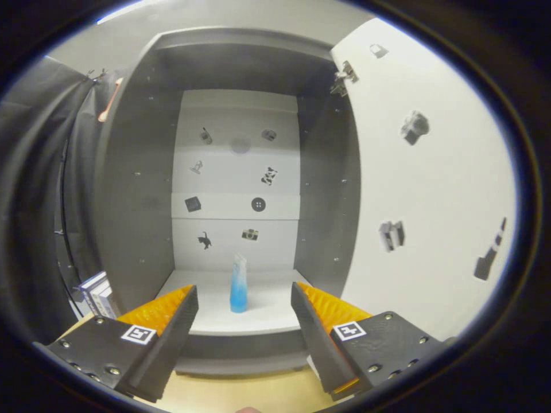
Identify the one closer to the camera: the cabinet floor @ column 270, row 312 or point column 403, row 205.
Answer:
point column 403, row 205
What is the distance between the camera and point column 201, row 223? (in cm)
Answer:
46.7cm
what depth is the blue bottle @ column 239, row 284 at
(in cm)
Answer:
30.0cm
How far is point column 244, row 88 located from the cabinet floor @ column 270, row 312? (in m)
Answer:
0.662m
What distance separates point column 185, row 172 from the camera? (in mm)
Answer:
451mm
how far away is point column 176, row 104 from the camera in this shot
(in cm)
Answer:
38.8cm
